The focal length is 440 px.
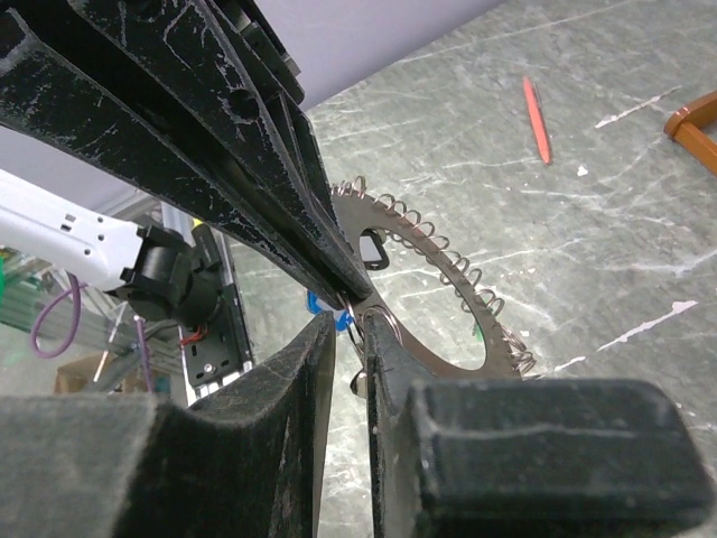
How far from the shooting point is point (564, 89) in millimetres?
557

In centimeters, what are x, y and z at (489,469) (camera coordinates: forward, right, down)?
(3.0, 0.8, 1.4)

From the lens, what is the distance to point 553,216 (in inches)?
19.12

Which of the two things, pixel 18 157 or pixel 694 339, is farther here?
pixel 18 157

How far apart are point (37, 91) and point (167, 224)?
0.614m

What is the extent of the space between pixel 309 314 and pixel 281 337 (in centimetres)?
4.3

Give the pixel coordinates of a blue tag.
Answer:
(320, 305)

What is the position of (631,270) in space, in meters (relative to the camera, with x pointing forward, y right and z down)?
(0.435, 0.263, 0.005)

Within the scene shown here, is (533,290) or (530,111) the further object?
(530,111)

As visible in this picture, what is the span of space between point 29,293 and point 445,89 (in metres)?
0.788

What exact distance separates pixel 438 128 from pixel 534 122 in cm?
12.2

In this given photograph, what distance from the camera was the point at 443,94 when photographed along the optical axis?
2.022 ft

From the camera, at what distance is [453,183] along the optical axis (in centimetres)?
54.5

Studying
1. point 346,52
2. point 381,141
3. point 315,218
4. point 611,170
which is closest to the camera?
point 315,218

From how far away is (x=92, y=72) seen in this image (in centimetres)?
10.6

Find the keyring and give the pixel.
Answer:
(449, 270)

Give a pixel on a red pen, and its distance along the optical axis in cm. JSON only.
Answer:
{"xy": [536, 119], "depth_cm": 54.5}

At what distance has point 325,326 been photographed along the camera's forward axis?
0.413ft

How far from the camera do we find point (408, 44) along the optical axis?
0.697 m

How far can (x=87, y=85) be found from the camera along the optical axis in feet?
0.327
